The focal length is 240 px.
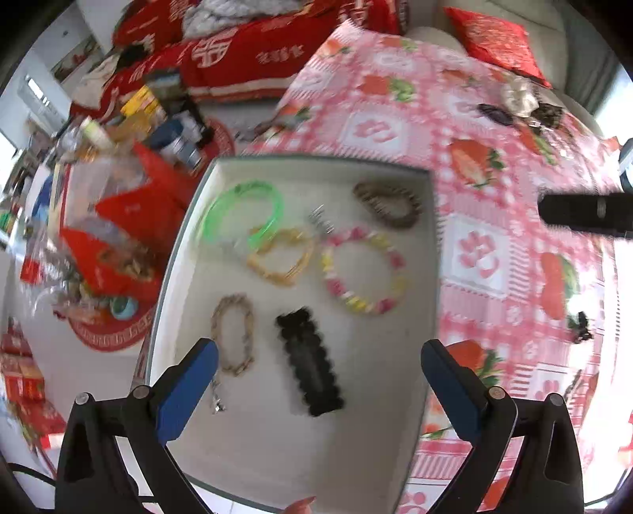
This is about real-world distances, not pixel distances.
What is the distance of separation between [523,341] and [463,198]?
0.15m

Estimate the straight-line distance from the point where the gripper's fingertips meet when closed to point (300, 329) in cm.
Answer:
4.7

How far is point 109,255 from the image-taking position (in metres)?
0.32

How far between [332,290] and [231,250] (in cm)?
9.7

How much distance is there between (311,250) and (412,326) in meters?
0.10

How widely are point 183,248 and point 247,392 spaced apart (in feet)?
0.44

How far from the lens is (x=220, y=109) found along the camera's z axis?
1066mm

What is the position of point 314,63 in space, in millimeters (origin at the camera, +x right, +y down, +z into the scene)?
(-8, -357, 309)

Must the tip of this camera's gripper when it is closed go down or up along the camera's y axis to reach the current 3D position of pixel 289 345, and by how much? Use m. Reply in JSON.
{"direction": "down", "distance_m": 0.021}

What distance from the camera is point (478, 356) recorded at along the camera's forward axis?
0.17 meters

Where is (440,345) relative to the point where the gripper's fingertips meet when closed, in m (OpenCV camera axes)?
(0.052, -0.003, -0.039)

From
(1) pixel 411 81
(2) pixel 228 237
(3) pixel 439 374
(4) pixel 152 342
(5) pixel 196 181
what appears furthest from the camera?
(5) pixel 196 181

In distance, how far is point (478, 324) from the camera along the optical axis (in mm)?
174

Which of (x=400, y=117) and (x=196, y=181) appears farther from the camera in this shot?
(x=196, y=181)

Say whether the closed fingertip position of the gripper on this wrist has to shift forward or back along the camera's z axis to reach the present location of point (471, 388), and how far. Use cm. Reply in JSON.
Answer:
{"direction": "back", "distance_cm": 6.6}

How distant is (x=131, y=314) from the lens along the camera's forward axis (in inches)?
16.22

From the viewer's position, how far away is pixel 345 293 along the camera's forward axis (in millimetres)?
182

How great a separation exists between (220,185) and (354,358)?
0.21 m

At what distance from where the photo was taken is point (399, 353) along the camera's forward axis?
6.70 inches

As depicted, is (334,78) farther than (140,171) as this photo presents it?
No

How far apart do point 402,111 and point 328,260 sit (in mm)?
232

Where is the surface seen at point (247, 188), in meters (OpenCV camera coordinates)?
(-0.069, -0.079, 0.219)

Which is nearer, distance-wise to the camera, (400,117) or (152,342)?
(152,342)

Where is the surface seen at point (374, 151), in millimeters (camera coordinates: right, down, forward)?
(59, -128, 237)

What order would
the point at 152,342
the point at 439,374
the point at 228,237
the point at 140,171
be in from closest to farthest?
the point at 439,374
the point at 152,342
the point at 228,237
the point at 140,171

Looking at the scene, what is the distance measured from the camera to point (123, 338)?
16.08 inches

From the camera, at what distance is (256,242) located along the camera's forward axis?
0.671 feet
